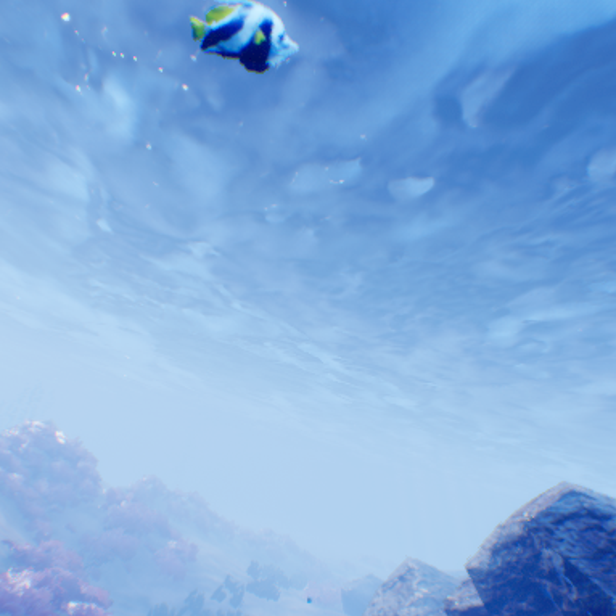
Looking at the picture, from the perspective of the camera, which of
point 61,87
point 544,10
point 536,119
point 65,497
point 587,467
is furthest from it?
point 587,467

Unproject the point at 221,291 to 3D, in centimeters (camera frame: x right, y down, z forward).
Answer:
(-423, -60, 2551)

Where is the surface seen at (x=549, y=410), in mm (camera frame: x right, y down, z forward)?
(14484, 6316, 30200)

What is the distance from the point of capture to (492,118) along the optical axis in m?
11.4

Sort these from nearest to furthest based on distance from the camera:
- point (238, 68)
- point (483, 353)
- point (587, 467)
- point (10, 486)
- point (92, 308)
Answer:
point (238, 68) < point (10, 486) < point (483, 353) < point (92, 308) < point (587, 467)

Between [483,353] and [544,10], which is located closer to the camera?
[544,10]

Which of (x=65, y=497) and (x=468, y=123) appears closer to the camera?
(x=468, y=123)

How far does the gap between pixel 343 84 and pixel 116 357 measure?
45.6 meters

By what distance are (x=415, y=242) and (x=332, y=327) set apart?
10.3m

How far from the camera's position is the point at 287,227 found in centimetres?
1791

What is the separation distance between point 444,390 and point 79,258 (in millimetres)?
21984

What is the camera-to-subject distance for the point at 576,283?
16.4m

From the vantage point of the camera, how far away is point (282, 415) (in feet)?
199

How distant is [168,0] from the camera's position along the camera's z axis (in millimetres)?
10926

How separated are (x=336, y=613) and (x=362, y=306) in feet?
44.3

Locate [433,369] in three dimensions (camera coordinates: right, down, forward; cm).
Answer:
(699, 356, 2836)

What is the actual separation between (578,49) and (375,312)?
14.3 m

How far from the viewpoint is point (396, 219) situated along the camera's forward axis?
15752 mm

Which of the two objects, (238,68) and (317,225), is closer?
(238,68)

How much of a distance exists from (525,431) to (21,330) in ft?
152

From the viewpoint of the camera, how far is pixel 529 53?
9.86 m

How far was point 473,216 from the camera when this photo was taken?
1462cm

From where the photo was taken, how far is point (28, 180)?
19739 mm
